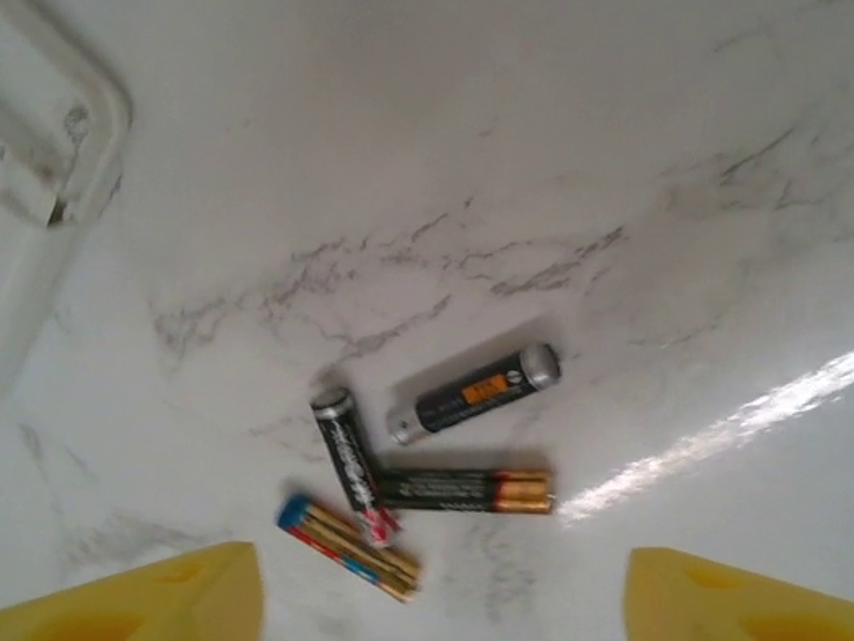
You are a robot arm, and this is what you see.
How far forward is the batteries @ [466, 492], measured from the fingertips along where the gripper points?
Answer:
5.1 cm
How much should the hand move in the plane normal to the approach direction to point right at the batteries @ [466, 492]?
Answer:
Right 0.5 cm, down 2.5 cm
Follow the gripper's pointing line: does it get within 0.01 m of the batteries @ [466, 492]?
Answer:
No
